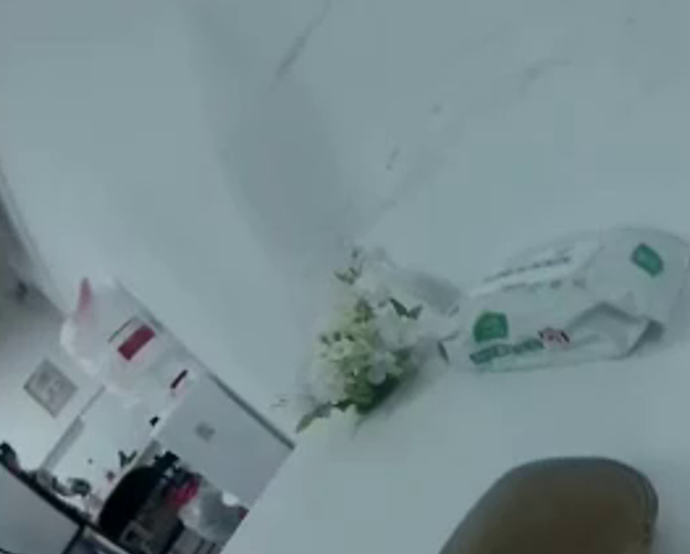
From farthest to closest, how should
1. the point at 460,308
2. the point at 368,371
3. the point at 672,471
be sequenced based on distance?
the point at 368,371 → the point at 460,308 → the point at 672,471

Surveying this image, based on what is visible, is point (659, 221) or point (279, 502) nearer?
point (659, 221)

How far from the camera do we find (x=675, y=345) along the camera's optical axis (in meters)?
0.175

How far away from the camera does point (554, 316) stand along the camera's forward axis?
21.9 centimetres

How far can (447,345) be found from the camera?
0.315 metres

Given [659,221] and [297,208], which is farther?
[297,208]

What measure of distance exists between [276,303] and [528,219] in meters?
0.511

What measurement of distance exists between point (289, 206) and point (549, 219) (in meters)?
0.327

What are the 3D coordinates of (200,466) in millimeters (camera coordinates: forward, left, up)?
(1490, 595, -675)

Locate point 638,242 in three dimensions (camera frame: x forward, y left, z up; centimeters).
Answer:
(22.3, -18.9, 3.5)

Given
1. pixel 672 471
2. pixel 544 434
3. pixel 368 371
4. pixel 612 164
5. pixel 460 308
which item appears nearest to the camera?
pixel 672 471

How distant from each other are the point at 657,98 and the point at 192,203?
65.1 centimetres

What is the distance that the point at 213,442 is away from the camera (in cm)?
151.0

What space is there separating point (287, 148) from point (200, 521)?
1821 mm

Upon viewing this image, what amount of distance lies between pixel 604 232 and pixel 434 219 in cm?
16.7

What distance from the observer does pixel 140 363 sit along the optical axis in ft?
5.022

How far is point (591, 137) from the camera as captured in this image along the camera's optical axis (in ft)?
0.789

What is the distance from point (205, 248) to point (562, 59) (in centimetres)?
66.8

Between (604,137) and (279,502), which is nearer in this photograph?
(604,137)

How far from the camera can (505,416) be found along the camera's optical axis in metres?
0.246

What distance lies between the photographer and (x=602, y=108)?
0.738 ft

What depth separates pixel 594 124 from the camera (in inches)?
9.24

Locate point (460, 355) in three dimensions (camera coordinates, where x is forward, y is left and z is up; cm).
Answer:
(30.7, -9.0, -6.1)
